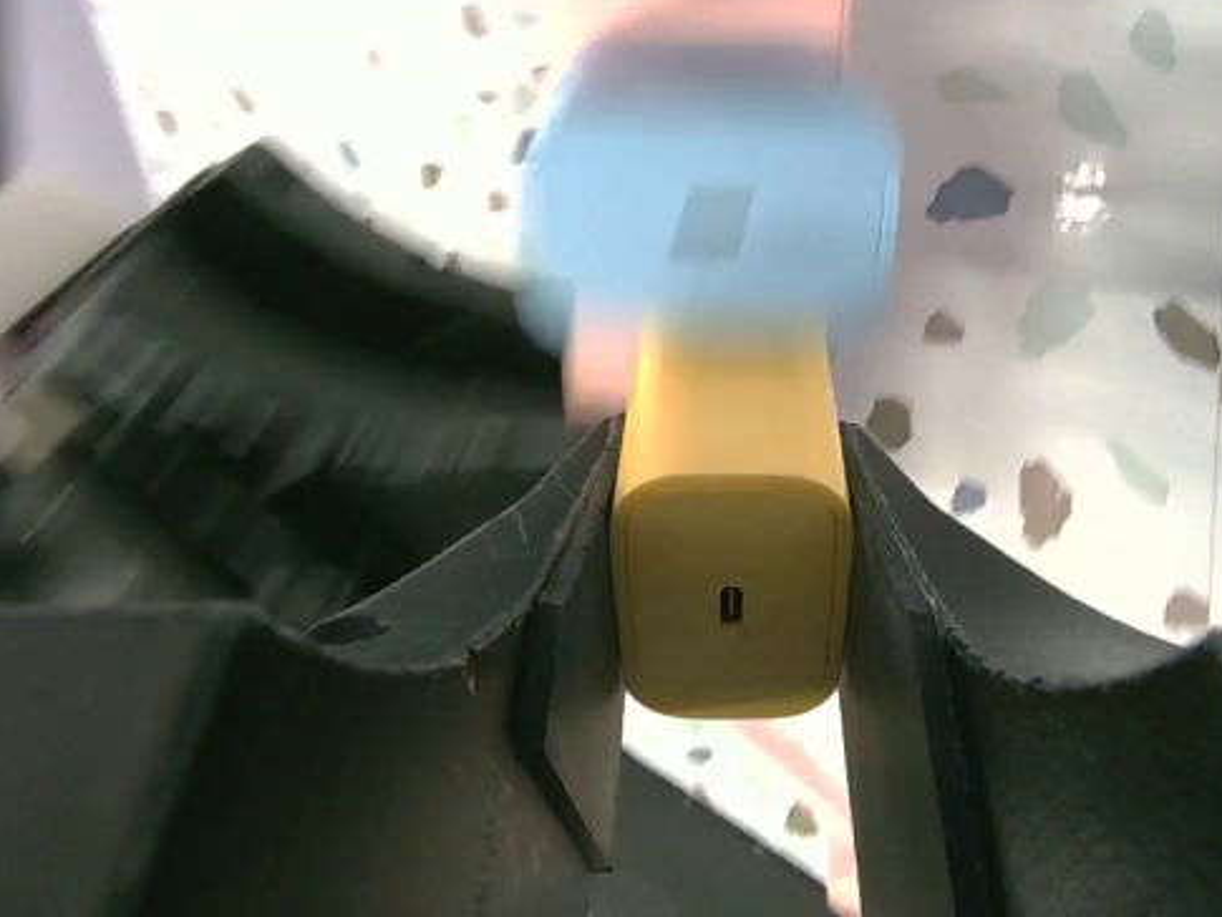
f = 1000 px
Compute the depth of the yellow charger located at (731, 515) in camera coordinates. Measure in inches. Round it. About 4 in.
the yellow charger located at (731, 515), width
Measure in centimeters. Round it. About 3 cm.
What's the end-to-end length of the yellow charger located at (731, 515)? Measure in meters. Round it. About 0.05 m.
